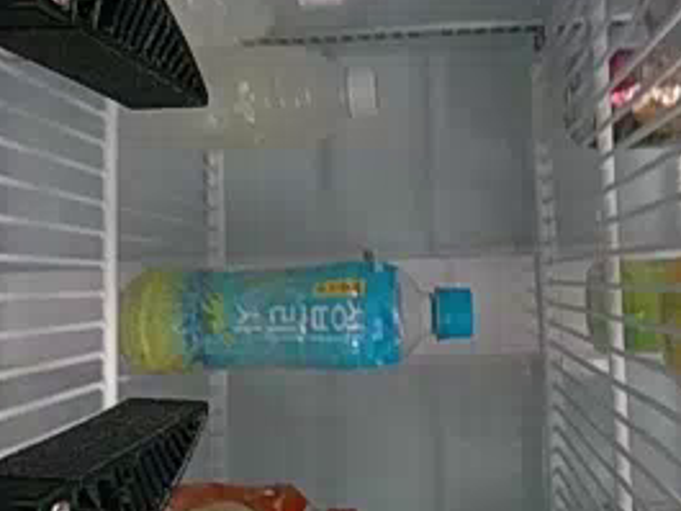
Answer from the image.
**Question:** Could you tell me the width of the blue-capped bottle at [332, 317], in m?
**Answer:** 0.054 m

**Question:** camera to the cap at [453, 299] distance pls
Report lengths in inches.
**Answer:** 12.8 in

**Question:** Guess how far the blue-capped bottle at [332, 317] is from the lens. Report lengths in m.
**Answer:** 0.309 m

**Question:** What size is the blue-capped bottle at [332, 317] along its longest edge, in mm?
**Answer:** 201 mm

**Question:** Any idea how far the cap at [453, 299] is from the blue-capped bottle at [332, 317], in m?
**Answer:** 0.071 m

